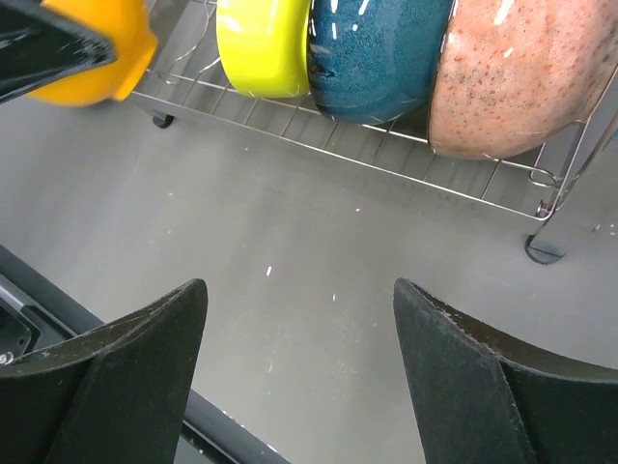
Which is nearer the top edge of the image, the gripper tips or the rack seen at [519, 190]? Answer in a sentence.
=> The rack seen at [519, 190] is closer to the top edge than the gripper tips.
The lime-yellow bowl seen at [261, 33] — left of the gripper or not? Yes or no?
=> Yes.
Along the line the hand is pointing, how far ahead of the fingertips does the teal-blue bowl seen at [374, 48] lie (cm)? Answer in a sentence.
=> The approach-axis offset between the TCP and the teal-blue bowl seen at [374, 48] is 10.8 centimeters.
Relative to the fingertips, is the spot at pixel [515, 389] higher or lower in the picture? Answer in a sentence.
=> In the picture, the spot at pixel [515, 389] appears lower than the fingertips.
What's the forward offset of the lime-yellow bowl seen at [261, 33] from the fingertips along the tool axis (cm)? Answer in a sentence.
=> Along where the gripper points, the separation between its tips and the lime-yellow bowl seen at [261, 33] is 16.1 centimeters.
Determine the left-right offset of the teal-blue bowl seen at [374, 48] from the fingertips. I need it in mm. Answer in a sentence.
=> Seen from the wrist camera, the teal-blue bowl seen at [374, 48] is offset from the fingertips by 36 millimeters to the right.
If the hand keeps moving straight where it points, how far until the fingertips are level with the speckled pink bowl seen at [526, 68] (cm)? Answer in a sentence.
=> The along-axis distance from the fingertips to the speckled pink bowl seen at [526, 68] works out to 6.2 centimeters.
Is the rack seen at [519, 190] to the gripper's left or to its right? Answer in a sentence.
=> The lateral correction needed for the rack seen at [519, 190] is to the right.
